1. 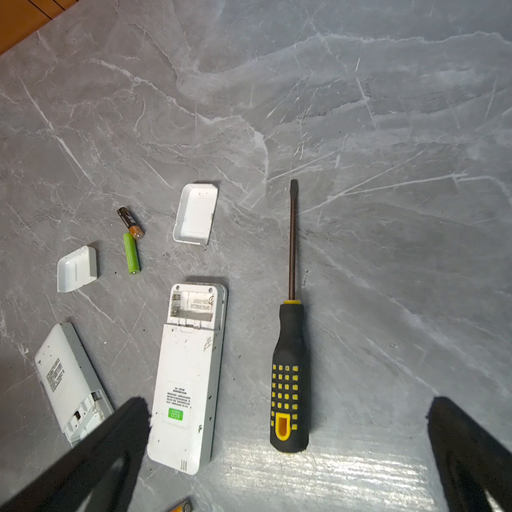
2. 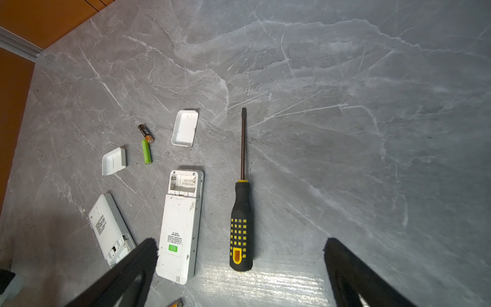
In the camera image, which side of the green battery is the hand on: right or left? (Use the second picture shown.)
right
